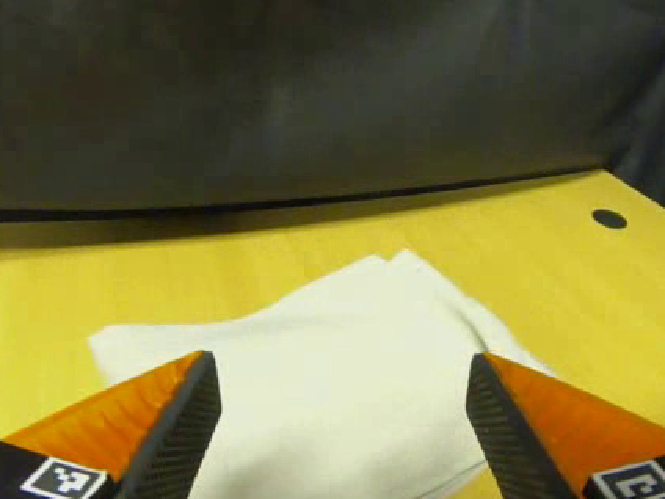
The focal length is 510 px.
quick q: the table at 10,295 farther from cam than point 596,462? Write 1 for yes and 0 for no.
1
